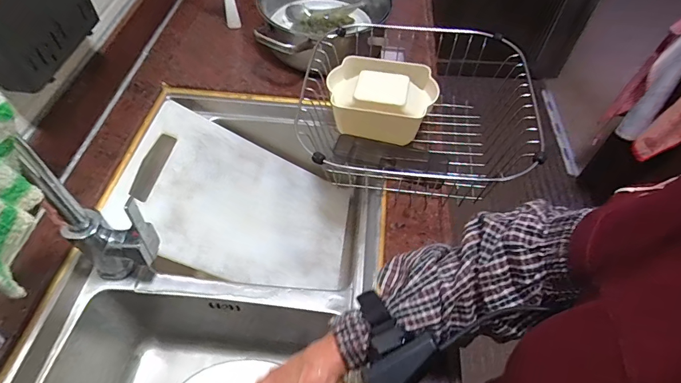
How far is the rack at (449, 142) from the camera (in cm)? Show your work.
Opposite edges: (293, 123), (541, 123)
Actual size: about 40.3 cm
Size in the image = 541 - 293 = 248 px
Focal length: about 400 px
Distance = focal length * actual size / size in the image = 400 * 40.3 / 248 = 65.0 cm
